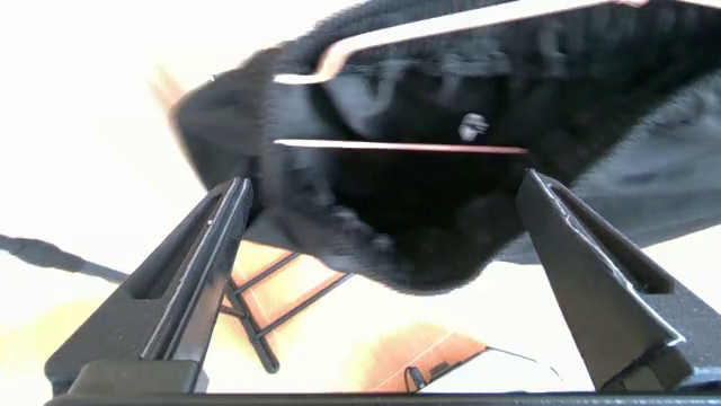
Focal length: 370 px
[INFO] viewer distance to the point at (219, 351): 117.6 centimeters
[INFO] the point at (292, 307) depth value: 121.8 centimeters
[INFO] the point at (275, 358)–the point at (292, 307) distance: 16.3 centimeters
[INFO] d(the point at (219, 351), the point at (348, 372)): 42.7 centimeters
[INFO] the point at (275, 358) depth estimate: 115.4 centimeters
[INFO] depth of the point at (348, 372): 111.1 centimeters
